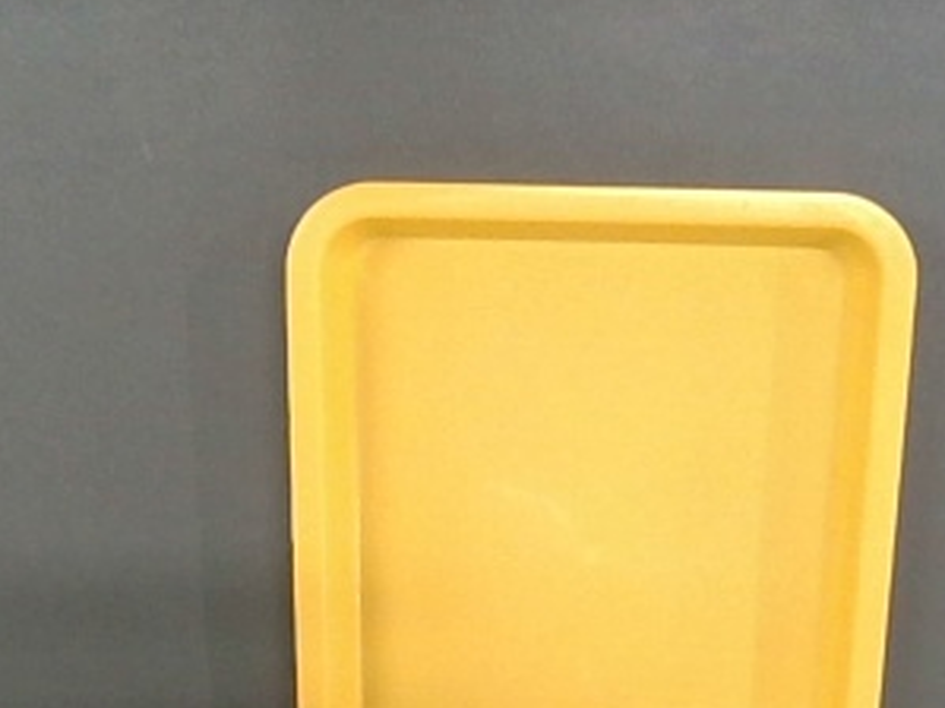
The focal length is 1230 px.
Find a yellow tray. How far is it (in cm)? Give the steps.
Location: (586, 561)
Opposite edges: (291, 540), (891, 555)
Size in the image = sqrt((891 - 291)**2 + (555 - 540)**2) = 600 px
True size ~ 26.5 cm
Depth = focal length * true size / size in the image = 1230 * 26.5 / 600 = 54.3 cm
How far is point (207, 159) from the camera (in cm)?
53.2
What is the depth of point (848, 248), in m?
0.522
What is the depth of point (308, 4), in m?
0.517
